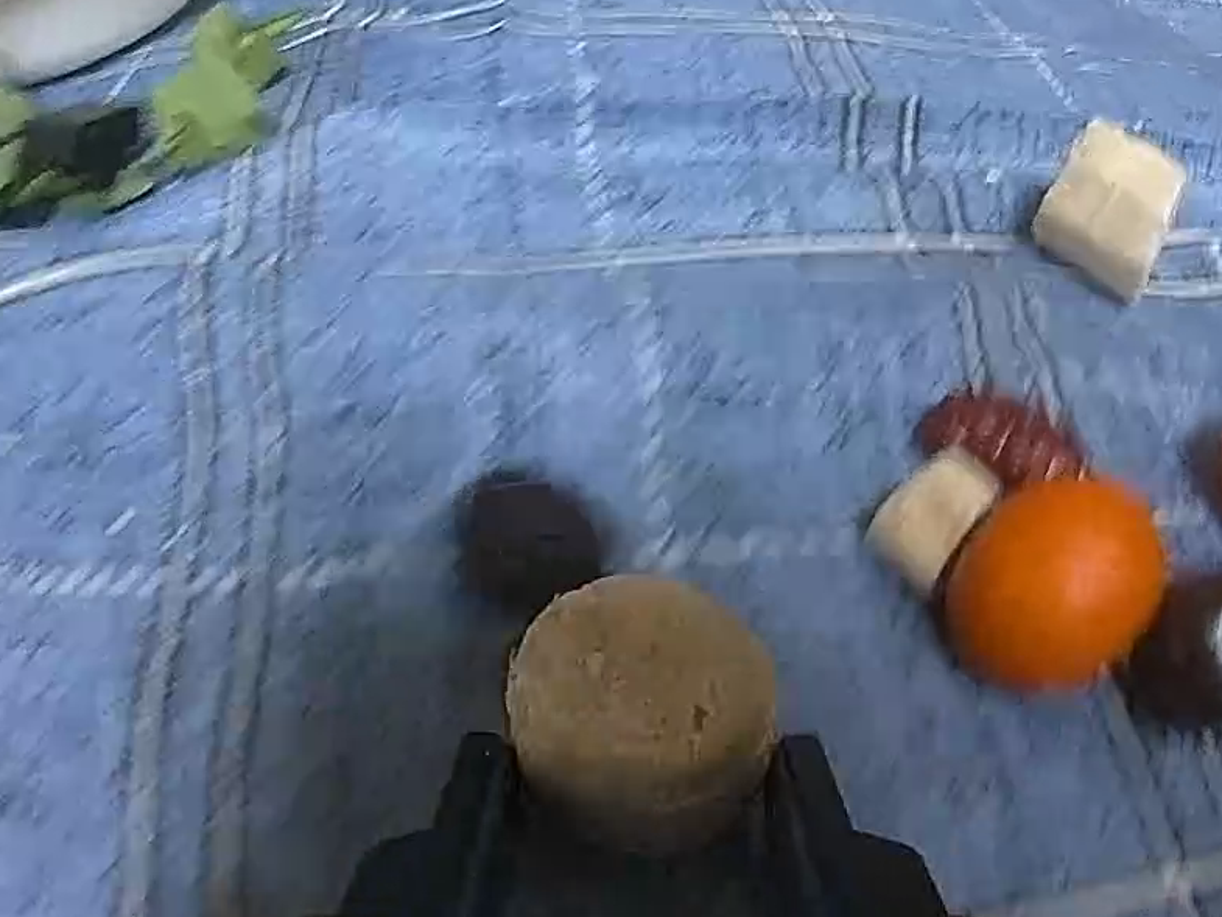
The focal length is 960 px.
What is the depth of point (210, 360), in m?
0.179
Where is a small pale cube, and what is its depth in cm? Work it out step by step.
Position in the image: (933, 520)
Edge pixels: (894, 568), (969, 455)
Size in pixels = sqrt((969 - 894)^2 + (568 - 455)^2) = 136 px
True size: about 2.2 cm
Depth = focal length * true size / size in pixels = 960 * 2.2 / 136 = 15.5 cm
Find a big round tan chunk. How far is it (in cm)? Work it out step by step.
Position in the image: (645, 699)
Edge pixels: (506, 675), (773, 750)
Size in pixels = sqrt((773 - 506)^2 + (750 - 675)^2) = 277 px
True size: about 3.2 cm
Depth = focal length * true size / size in pixels = 960 * 3.2 / 277 = 11.1 cm
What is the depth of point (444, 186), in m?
0.215
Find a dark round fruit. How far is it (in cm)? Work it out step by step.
Position in the image: (528, 536)
Edge pixels: (456, 547), (608, 535)
Size in pixels = sqrt((608 - 456)^2 + (547 - 535)^2) = 152 px
True size: about 2.3 cm
Depth = focal length * true size / size in pixels = 960 * 2.3 / 152 = 14.5 cm
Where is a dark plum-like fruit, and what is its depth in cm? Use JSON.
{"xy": [1205, 645], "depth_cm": 13.0}
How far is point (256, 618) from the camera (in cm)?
14.6
